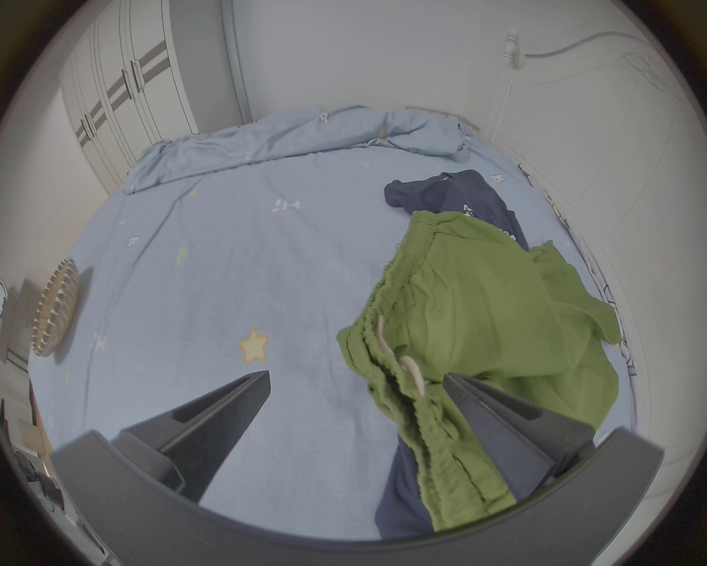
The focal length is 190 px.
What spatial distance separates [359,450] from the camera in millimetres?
131

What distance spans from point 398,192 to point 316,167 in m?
0.223

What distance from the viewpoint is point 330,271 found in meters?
0.232

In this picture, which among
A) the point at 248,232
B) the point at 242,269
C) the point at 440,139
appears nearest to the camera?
the point at 242,269

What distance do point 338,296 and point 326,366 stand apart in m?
0.077

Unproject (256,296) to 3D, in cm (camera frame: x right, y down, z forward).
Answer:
(-11.6, 1.6, 21.2)

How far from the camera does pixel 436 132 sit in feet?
1.420

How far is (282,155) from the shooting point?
429 millimetres

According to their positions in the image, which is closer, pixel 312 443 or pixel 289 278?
pixel 312 443

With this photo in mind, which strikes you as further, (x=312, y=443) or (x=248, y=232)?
(x=248, y=232)

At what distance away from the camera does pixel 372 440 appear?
136 mm

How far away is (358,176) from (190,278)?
1.177ft

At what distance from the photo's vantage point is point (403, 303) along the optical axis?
154mm

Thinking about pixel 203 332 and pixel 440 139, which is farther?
pixel 440 139

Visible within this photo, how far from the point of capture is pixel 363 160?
0.415 meters

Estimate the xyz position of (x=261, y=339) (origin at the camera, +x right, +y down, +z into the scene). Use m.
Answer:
(-0.096, 0.059, 0.185)

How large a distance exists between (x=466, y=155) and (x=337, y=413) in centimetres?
68.4

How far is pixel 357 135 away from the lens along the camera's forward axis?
447mm

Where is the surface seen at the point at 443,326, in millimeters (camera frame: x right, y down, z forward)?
(69, 33, 136)

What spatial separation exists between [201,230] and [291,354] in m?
0.287

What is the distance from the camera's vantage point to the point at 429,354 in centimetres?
13.4

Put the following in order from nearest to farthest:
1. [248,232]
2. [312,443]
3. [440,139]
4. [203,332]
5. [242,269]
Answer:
[312,443] → [203,332] → [242,269] → [248,232] → [440,139]

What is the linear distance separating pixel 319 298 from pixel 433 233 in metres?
0.138
